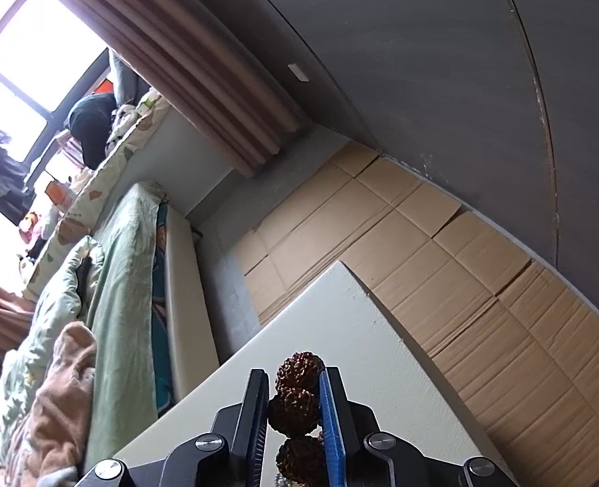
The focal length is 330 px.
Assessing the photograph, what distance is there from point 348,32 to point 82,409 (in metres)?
0.946

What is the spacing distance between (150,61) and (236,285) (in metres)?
1.052

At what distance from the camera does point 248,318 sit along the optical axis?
42.48 inches

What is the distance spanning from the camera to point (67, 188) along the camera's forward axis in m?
1.514

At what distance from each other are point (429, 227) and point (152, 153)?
1.340m

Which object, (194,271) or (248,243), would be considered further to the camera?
(248,243)

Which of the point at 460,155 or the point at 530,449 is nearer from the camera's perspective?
the point at 530,449

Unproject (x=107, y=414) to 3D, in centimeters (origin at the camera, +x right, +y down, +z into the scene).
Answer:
(-33.8, 28.5, 45.1)

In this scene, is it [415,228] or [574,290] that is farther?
[415,228]

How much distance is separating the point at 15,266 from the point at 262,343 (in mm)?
2435

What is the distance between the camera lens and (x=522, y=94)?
0.349 meters

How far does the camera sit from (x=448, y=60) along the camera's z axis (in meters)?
0.439

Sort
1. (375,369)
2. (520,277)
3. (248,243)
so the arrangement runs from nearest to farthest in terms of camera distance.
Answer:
(375,369) < (520,277) < (248,243)

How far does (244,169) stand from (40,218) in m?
1.874

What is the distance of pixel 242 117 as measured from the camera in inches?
57.26

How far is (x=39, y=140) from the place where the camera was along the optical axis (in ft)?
6.356

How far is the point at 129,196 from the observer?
4.481 feet

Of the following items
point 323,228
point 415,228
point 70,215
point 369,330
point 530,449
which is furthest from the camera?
point 70,215

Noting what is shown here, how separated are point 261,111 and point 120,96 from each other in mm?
833

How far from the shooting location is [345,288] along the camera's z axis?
294 millimetres

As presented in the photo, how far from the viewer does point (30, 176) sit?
138.5cm

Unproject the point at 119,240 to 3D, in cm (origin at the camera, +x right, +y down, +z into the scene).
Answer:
(-61.5, -2.9, 102.8)

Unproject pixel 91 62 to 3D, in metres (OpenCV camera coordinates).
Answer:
(-1.521, -1.448, 1.872)
